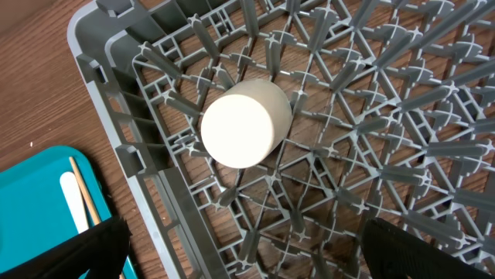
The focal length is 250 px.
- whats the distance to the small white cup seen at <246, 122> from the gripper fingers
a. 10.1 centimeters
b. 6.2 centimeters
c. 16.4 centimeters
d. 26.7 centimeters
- a.
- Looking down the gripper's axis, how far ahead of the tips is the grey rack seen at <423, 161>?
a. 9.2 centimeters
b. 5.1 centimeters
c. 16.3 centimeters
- c.
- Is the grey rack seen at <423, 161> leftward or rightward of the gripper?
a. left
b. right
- b.
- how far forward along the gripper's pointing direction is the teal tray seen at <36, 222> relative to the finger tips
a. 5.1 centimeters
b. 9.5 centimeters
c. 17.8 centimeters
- c.
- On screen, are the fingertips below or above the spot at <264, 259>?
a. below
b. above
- b.
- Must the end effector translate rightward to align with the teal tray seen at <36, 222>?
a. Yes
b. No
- b.
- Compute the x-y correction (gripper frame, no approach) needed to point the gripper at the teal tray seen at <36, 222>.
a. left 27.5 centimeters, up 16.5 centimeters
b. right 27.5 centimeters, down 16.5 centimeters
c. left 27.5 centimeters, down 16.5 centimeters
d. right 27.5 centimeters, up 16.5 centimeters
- c.
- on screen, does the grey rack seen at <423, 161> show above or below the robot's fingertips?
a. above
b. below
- a.
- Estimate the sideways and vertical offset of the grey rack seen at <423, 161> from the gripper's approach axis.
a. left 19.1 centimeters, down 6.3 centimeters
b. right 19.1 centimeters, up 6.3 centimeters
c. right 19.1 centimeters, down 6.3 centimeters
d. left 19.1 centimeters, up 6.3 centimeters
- c.
